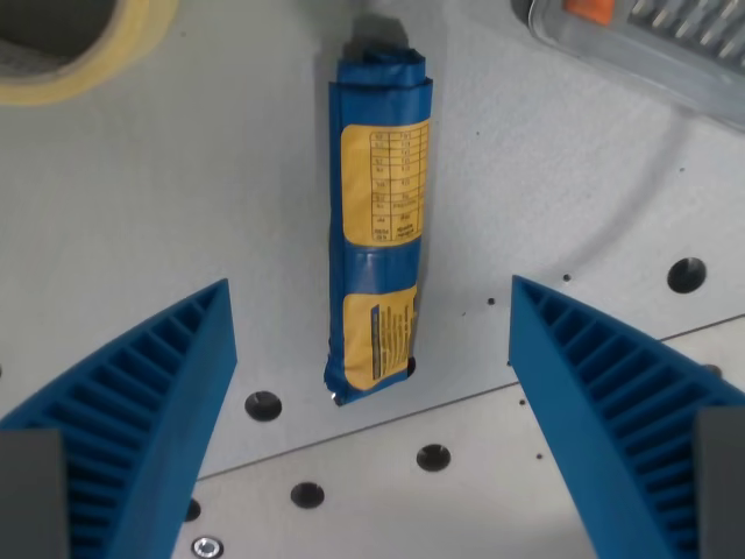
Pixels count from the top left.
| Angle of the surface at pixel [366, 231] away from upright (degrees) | 79 |
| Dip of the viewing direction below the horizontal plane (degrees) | 64 |
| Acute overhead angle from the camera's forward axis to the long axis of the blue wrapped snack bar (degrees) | 7 |
